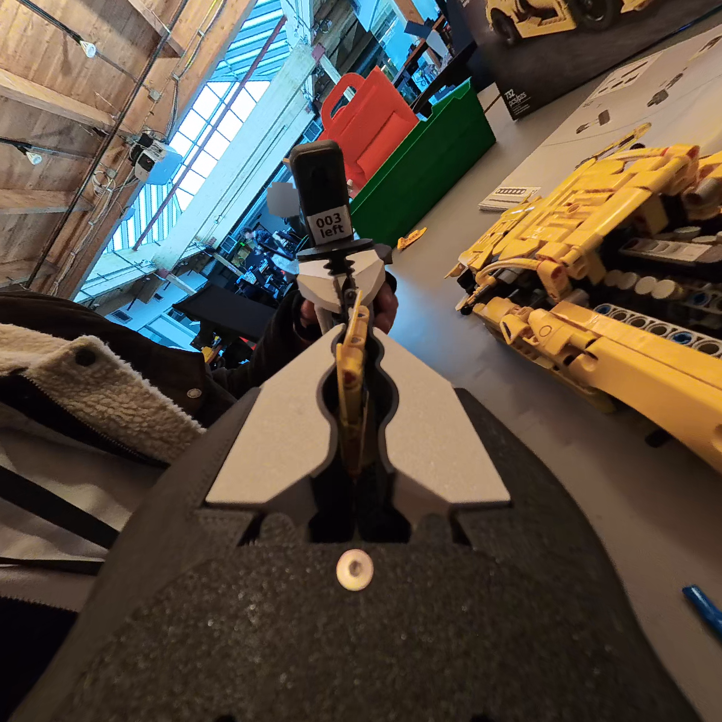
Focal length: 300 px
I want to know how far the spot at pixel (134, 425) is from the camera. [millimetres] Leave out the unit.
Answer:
272
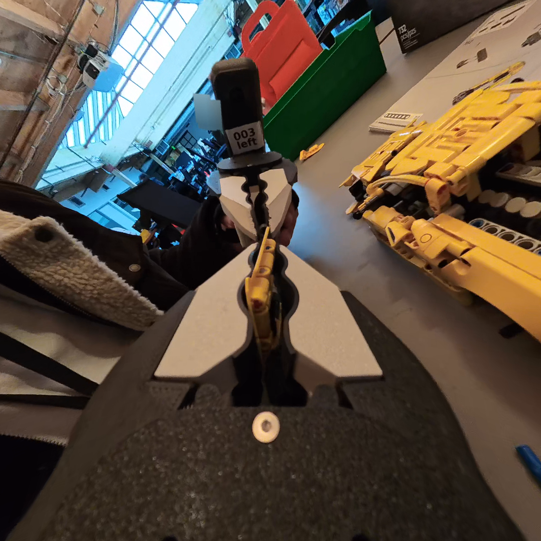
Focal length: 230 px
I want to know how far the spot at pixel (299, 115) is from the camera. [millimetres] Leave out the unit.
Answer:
501
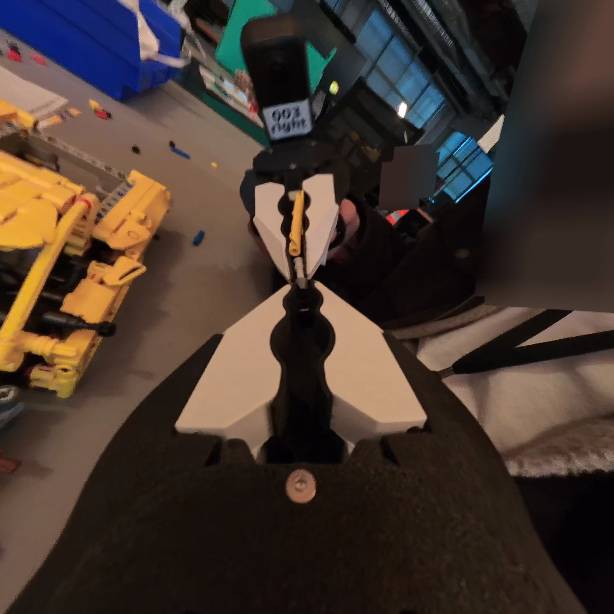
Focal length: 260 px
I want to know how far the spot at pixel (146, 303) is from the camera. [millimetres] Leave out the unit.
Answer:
187
